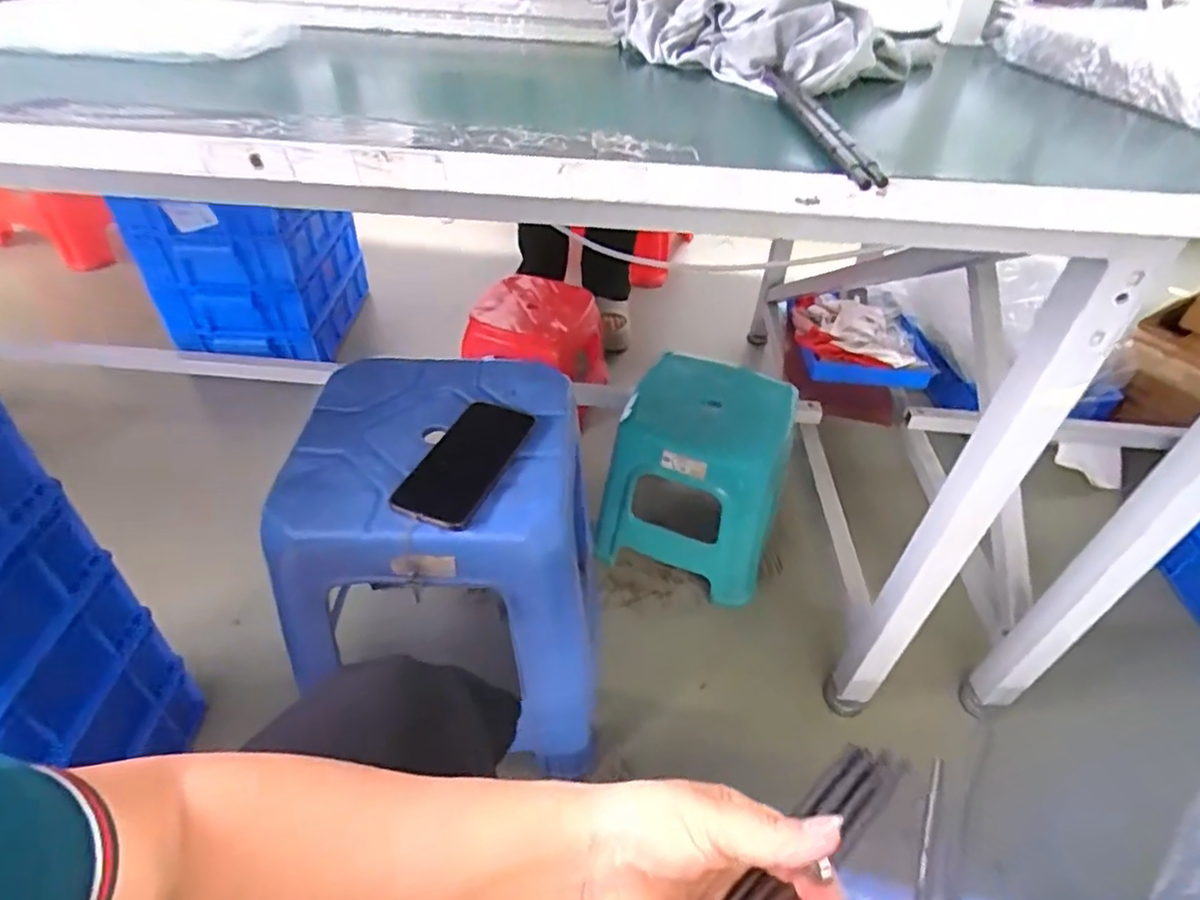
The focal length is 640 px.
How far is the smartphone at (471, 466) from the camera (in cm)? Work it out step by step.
Edges: (504, 406), (422, 521)
True size parallel to the image plane: about 13.4 cm
Size in the image = sqrt((504 - 422)^2 + (521 - 406)^2) = 141 px
Distance = focal length * true size / size in the image = 640 * 13.4 / 141 = 60.8 cm
